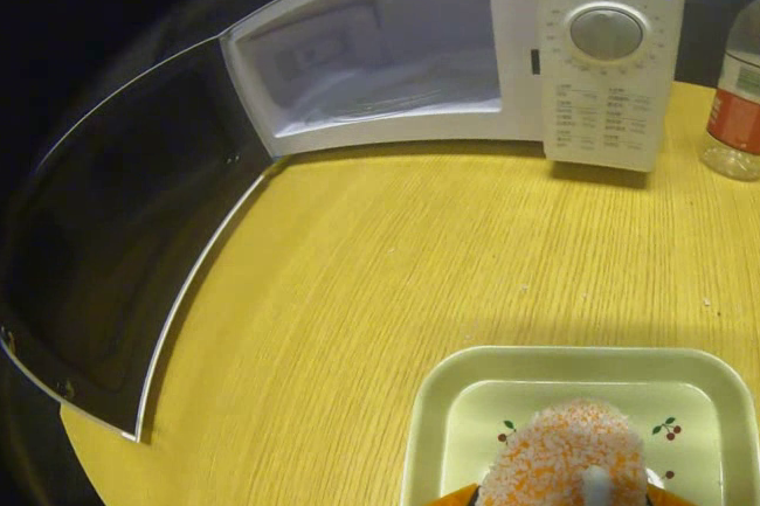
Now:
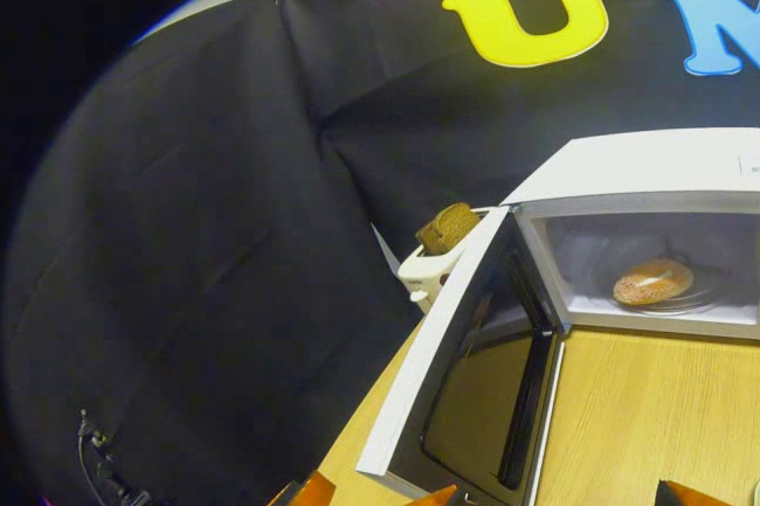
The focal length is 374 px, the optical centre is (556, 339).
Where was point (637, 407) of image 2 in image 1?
[302, 241]
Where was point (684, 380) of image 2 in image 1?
[377, 200]
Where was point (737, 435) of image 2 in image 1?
[422, 274]
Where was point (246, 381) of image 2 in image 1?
out of view
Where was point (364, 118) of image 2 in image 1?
out of view
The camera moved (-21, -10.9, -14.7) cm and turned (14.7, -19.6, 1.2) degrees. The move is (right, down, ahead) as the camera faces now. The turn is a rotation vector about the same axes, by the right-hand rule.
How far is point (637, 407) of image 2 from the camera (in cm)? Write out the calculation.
Same point in image 1: (302, 241)
Lens distortion: too large to triangulate
Depth ≈ 45.3 cm
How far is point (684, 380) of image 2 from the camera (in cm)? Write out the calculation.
Same point in image 1: (377, 200)
Lens distortion: too large to triangulate
Depth ≈ 45.8 cm
